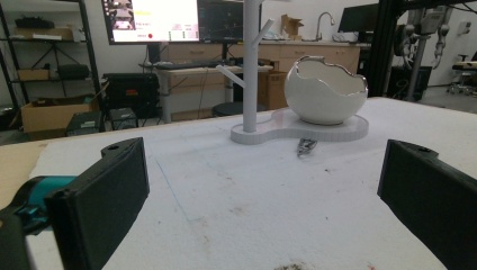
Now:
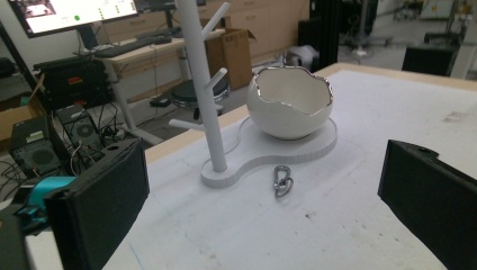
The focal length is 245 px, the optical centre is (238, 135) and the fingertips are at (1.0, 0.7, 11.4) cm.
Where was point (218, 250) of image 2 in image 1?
[235, 175]
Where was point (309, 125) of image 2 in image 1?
[341, 109]
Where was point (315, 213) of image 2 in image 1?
[335, 170]
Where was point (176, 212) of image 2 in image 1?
[202, 150]
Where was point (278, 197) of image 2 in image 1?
[300, 156]
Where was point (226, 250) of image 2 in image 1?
[243, 176]
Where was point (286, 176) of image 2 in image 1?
[311, 143]
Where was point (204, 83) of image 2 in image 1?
[252, 39]
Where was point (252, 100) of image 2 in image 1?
[290, 81]
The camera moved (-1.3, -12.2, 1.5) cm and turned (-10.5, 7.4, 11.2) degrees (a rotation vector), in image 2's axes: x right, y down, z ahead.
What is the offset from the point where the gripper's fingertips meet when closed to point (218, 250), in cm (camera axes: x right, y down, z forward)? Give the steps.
Match in image 1: (235, 175)
Lens distortion: small
With the camera's turn undone = (235, 175) rotated by (10.5, -7.4, -11.2) degrees = (207, 133)
Parallax in y = 133 - 250 = -117 px
Pixels from centre = 133 - 135 = -2 px
Depth = (focal length * move down - pixels from centre * move ahead) / parallax = (245 * (-12.2) - (-2) * 1.5) / (-117) = (-2989 - (-3)) / (-117) = -2986 / (-117) = 25.5 cm
Right of the camera = (x - centre x) * depth / focal length = (218 - 238) * 25.5 / 245 = -2.1 cm
Down from the camera = (y - centre y) * depth / focal length = (250 - 135) * 25.5 / 245 = 12.0 cm
From the fingertips = (right, down, depth) - fingertips = (-2.1, 12.0, 25.5) - (1.0, 0.7, 11.4) = (-3.1, 11.3, 14.1) cm
Would closing now pinch that exact spot? no
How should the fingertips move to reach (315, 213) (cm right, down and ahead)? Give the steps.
Match in image 1: (335, 170)
Lens distortion: small
With the camera's turn undone = (335, 170) rotated by (10.5, -7.4, -11.2) degrees = (300, 109)
Parallax in y = 109 - 213 = -104 px
Pixels from centre = 109 - 135 = -26 px
Depth = (focal length * move down - pixels from centre * move ahead) / parallax = (245 * (-12.2) - (-26) * 1.5) / (-104) = (-2989 - (-39)) / (-104) = -2950 / (-104) = 28.4 cm
Right of the camera = (x - centre x) * depth / focal length = (315 - 238) * 28.4 / 245 = 8.9 cm
Down from the camera = (y - centre y) * depth / focal length = (213 - 135) * 28.4 / 245 = 9.0 cm
From the fingertips = (right, down, depth) - fingertips = (8.9, 9.0, 28.4) - (1.0, 0.7, 11.4) = (7.9, 8.3, 17.0) cm
Would closing now pinch that exact spot? no
